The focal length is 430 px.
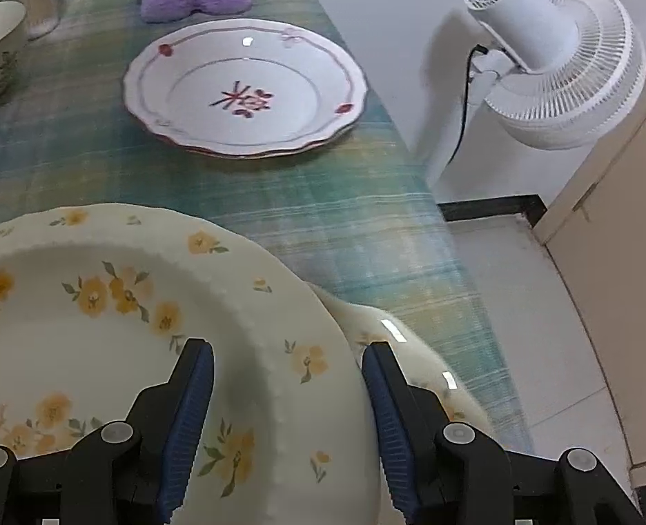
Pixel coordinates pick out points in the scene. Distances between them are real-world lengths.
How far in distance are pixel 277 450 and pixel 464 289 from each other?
0.591ft

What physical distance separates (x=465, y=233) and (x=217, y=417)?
1204 millimetres

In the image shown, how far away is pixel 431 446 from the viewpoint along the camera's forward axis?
0.261ft

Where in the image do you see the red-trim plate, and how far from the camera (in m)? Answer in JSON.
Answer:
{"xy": [247, 89], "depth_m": 0.307}

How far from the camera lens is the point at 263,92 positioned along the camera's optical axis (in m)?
0.308

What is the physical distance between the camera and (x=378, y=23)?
601 mm

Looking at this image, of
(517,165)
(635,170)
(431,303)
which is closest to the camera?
(431,303)

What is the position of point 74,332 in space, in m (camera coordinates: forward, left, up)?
(0.141, 0.094, -0.028)

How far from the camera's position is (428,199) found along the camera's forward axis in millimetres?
284

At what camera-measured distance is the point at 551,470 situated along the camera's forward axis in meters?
0.073

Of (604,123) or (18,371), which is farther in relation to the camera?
(604,123)

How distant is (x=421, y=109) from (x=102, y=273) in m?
0.770

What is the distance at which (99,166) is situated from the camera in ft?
0.837

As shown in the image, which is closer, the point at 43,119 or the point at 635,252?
the point at 43,119

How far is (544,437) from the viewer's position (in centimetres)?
94.0

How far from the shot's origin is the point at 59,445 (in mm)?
118

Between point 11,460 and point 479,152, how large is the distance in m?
1.068

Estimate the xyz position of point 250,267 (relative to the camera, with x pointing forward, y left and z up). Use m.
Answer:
(0.138, 0.024, -0.002)
